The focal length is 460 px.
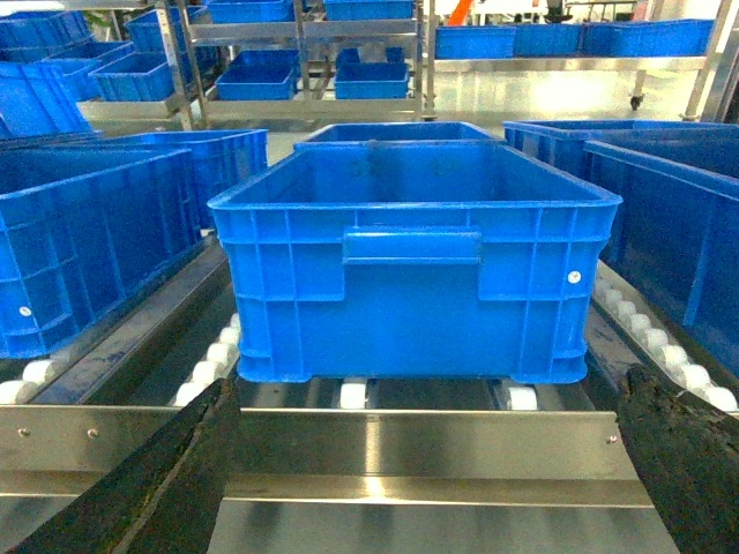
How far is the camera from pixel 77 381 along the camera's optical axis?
1.280 ft

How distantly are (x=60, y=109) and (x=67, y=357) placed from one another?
2.906ft

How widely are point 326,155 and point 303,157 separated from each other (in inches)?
2.12

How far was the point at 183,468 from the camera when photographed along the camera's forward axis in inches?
2.92

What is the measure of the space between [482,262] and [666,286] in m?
0.315

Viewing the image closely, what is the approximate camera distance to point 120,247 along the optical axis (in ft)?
1.870

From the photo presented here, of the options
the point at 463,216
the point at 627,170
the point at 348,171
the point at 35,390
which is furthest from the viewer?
the point at 348,171

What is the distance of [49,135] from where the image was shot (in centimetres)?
100.6

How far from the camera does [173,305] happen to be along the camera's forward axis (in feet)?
1.723

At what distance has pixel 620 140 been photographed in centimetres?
76.1

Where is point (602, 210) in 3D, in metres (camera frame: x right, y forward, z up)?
(0.170, 0.352, 0.058)

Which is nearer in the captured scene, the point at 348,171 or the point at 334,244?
the point at 334,244

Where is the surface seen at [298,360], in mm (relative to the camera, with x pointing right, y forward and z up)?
(-70, 405, -65)

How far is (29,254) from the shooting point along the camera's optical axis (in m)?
0.433

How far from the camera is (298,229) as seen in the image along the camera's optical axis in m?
0.355

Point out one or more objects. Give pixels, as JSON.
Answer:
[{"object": "riveted rail", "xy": [405, 446]}]

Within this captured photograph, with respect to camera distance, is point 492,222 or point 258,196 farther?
point 258,196

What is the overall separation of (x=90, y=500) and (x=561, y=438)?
35.3 centimetres
